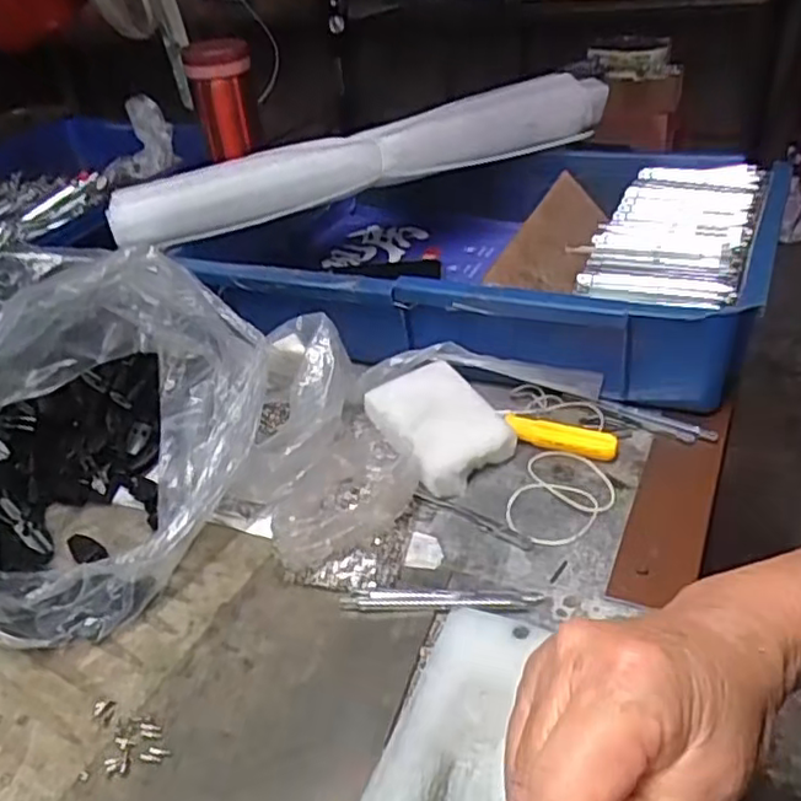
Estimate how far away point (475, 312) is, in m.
0.56
